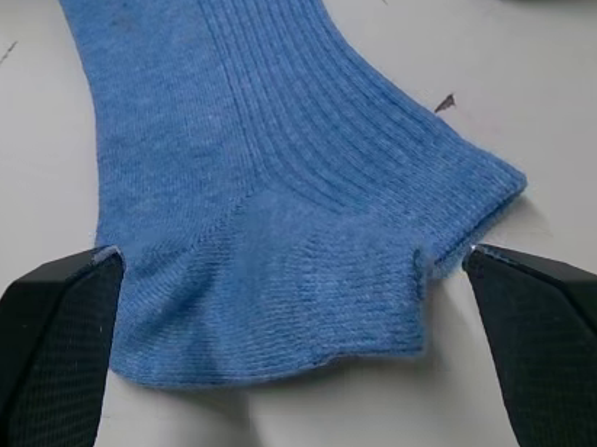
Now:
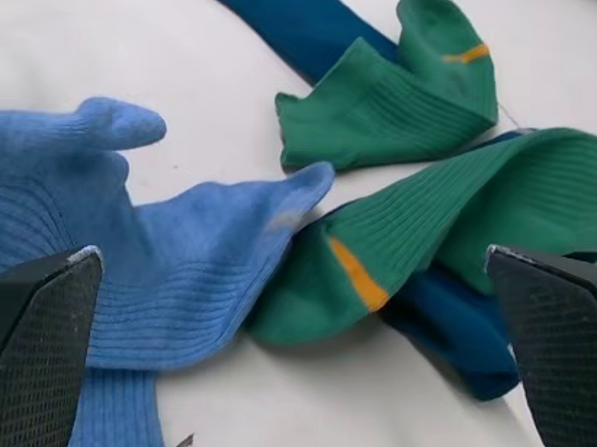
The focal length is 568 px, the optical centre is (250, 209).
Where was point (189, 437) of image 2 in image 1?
[448, 97]
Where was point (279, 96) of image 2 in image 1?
out of view
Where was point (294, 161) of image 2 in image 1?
out of view
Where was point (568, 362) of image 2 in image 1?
on the gripper
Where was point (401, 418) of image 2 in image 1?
out of view
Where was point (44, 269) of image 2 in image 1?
on the gripper
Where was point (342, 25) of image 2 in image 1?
out of view
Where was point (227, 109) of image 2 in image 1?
out of view
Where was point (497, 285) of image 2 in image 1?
on the gripper
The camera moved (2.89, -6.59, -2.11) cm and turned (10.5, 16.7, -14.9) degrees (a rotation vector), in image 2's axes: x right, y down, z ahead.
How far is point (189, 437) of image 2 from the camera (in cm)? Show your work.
Same point in image 1: (448, 97)
Lens distortion: small
Without the rotation = (448, 97) rotated by (-10.5, -16.7, 14.9) degrees = (282, 235)
Disparity in y = 235 - 437 = -202 px
Pixels from centre = 235 - 209 = 26 px
Depth = (focal length * move down - pixels from centre * move ahead) / disparity = (568 * (-6.59) - 26 * (-2.11)) / (-202) = (-3743.12 - (-54.86)) / (-202) = -3688.26 / (-202) = 18.3 cm
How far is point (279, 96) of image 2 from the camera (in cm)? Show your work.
Same point in image 1: out of view, so can't triangulate
Depth ~ 29.6 cm
